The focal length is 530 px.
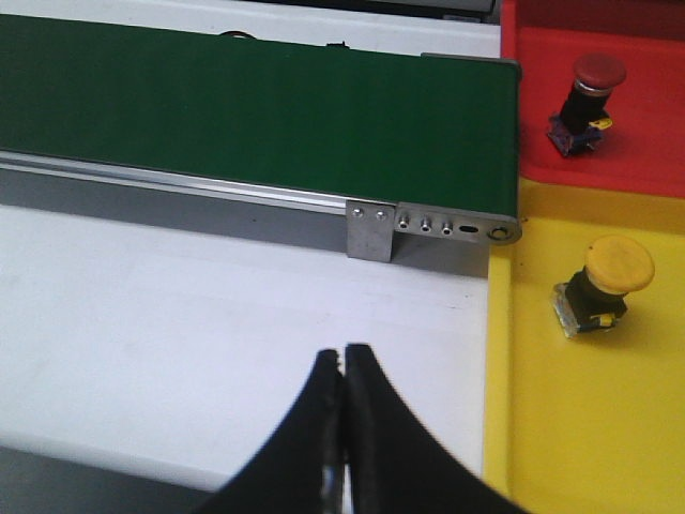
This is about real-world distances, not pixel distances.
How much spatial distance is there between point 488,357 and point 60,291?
0.31 meters

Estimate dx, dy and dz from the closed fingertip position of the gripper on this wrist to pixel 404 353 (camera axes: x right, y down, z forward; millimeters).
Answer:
(41, 42, 243)

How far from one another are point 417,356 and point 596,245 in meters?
0.13

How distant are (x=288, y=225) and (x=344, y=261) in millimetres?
57

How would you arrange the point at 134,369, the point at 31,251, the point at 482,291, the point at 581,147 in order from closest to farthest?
1. the point at 134,369
2. the point at 482,291
3. the point at 31,251
4. the point at 581,147

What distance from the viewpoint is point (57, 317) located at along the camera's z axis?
38.1 centimetres

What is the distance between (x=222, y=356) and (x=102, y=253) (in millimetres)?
134

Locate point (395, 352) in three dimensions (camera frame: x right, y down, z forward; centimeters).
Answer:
(3.9, 7.4, 36.0)

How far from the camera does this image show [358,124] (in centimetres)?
38.3

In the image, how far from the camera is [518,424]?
0.33m

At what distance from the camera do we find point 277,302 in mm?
384

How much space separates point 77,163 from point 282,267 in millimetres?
160

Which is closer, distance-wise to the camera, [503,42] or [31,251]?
[31,251]

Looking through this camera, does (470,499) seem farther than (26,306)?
No

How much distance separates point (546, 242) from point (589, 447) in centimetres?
14.9

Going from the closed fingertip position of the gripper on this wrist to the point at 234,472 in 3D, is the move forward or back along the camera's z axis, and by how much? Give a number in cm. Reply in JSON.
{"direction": "forward", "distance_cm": 20.2}

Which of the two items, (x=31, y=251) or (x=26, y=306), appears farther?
(x=31, y=251)

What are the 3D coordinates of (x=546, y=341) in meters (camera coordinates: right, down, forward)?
(0.141, 0.066, 0.361)

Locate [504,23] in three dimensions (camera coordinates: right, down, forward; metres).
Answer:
(0.159, -0.213, 0.510)

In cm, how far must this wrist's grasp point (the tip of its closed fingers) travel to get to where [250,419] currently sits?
24.2

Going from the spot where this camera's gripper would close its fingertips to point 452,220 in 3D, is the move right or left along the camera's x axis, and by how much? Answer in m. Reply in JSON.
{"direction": "right", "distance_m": 0.070}

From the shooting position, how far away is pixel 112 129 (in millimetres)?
385

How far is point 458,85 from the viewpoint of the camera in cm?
40.3

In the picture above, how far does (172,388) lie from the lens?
0.35m

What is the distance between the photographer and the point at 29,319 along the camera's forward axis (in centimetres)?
38.1

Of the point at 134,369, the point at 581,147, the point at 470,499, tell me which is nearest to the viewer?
the point at 470,499

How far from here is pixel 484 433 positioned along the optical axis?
30.9cm
